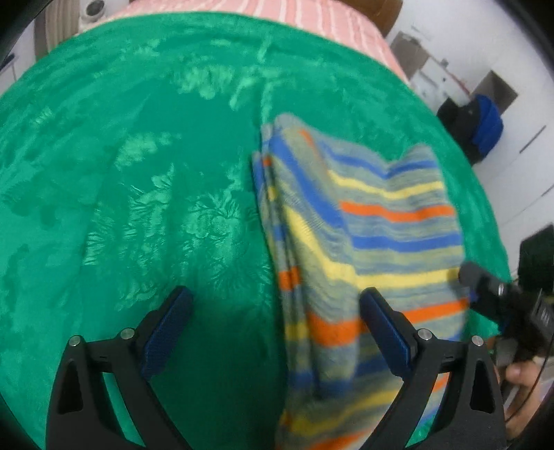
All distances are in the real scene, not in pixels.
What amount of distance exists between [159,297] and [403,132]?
387 mm

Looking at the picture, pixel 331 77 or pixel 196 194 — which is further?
pixel 331 77

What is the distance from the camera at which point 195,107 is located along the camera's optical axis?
158 mm

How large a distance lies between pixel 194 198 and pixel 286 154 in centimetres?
6.6

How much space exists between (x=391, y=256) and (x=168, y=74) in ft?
0.915

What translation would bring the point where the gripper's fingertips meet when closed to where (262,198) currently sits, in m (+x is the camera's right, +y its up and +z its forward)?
(-0.007, 0.053, 0.004)

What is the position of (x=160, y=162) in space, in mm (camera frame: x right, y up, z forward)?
(-78, 44, 126)

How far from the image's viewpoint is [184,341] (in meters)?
0.092

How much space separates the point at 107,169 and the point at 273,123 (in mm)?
140

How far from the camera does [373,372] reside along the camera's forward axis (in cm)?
8.9

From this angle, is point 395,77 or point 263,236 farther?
point 395,77

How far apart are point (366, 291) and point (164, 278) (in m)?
0.108

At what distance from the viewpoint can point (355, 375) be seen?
3.50 inches

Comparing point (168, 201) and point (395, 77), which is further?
point (395, 77)

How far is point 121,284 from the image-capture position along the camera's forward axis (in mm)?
90

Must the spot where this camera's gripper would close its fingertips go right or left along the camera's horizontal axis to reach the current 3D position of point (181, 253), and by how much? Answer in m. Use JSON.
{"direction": "left", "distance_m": 0.051}

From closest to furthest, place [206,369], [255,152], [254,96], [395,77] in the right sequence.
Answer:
[206,369], [255,152], [254,96], [395,77]

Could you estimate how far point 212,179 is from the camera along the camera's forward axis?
0.442 ft

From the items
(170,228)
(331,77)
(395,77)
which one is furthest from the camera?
(395,77)

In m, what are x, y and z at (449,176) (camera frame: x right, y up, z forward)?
(0.317, 0.092, 0.279)

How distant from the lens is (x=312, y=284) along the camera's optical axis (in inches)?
3.98

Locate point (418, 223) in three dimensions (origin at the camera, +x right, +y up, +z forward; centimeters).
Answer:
(11.8, 0.4, 14.6)

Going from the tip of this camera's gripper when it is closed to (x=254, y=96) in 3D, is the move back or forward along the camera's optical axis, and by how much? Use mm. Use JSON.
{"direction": "forward", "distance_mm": 59}

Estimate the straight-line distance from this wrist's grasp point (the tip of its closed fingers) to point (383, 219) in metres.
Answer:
0.092

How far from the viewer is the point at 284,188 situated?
0.123 meters

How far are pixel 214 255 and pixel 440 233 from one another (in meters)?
0.171

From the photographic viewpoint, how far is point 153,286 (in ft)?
0.321
